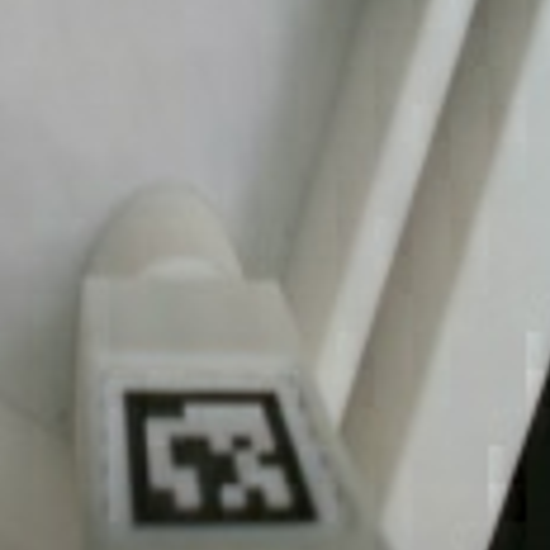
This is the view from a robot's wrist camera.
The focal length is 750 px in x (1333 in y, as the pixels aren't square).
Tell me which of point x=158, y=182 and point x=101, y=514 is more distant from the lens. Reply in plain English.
In terms of distance to the camera, between point x=158, y=182 and point x=101, y=514 the larger belongs to point x=158, y=182.

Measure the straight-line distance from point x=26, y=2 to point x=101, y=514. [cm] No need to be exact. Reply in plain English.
The distance of point x=26, y=2 from point x=101, y=514 is about 7 centimeters.

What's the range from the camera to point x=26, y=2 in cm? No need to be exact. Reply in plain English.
The depth of point x=26, y=2 is 13 centimeters.

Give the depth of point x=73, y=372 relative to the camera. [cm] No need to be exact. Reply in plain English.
The camera is separated from point x=73, y=372 by 14 centimeters.

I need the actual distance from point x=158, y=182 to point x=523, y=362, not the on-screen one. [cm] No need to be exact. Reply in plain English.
The direct distance between point x=158, y=182 and point x=523, y=362 works out to 7 centimeters.

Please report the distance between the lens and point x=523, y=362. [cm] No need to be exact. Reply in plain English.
The distance between the lens and point x=523, y=362 is 13 centimeters.

